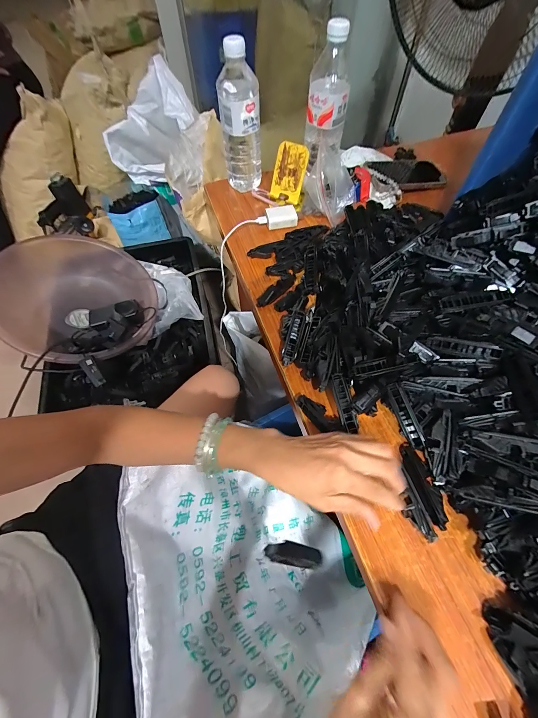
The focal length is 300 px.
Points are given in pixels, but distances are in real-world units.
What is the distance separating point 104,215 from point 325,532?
1.337 metres

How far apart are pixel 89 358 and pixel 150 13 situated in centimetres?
137.2

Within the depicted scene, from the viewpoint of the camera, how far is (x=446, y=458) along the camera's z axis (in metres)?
0.308

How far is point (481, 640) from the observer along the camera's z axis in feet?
0.847

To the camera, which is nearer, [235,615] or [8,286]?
[235,615]

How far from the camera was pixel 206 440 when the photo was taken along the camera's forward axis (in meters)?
0.303

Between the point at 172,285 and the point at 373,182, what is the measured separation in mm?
547

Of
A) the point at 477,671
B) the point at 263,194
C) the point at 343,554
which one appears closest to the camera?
the point at 477,671

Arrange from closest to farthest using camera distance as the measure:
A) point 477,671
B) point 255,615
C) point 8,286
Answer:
point 477,671 → point 255,615 → point 8,286

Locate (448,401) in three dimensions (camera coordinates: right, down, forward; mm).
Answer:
(194, 46, 322)

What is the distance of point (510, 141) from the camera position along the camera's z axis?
1.171 ft

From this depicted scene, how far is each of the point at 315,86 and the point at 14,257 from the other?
0.816 meters

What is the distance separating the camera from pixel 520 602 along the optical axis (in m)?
0.260

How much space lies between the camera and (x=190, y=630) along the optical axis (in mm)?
389

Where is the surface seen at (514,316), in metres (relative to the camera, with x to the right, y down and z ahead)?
(0.265, -0.045, 0.322)

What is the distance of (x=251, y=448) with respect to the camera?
0.294 m

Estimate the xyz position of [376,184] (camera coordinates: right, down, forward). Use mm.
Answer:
(203, -331, 565)

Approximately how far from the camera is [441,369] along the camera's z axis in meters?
0.338

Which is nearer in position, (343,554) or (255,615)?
(255,615)

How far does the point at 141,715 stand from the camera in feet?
0.926

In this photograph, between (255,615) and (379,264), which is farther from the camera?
(255,615)

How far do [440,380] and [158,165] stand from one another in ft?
2.987

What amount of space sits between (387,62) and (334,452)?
1.654 metres
